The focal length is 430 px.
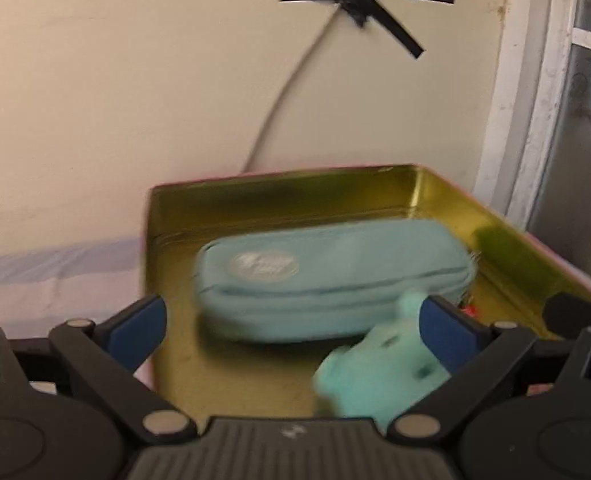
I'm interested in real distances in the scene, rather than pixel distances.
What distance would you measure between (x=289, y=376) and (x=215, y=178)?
0.710ft

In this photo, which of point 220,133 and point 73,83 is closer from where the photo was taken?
point 73,83

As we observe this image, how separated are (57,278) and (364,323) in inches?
11.29

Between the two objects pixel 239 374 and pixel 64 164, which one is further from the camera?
pixel 64 164

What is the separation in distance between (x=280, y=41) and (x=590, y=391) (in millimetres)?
420

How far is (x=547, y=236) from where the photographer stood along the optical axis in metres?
0.58

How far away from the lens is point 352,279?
0.32m

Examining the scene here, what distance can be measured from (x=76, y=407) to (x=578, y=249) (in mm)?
651

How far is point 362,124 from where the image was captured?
0.49 m

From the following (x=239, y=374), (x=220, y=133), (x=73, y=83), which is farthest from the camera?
(x=220, y=133)

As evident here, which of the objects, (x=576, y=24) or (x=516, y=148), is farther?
(x=516, y=148)

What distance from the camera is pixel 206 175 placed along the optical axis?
1.476 ft

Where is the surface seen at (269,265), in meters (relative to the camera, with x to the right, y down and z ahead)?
(-0.020, 0.020, 0.335)

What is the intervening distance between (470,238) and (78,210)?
0.41 meters

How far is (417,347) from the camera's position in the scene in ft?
0.76

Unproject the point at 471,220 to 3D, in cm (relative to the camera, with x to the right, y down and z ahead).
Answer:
(17.5, -1.7, 40.1)

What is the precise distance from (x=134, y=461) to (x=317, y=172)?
0.41 metres

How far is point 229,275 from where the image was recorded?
1.052ft

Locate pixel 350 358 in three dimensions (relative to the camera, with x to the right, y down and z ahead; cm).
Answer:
(3.3, 7.1, 24.6)

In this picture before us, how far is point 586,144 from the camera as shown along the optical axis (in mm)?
479

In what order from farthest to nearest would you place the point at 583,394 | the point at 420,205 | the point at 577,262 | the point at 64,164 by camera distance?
the point at 577,262 → the point at 420,205 → the point at 64,164 → the point at 583,394

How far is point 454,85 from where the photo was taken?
519 mm

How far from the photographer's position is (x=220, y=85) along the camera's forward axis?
0.40 metres
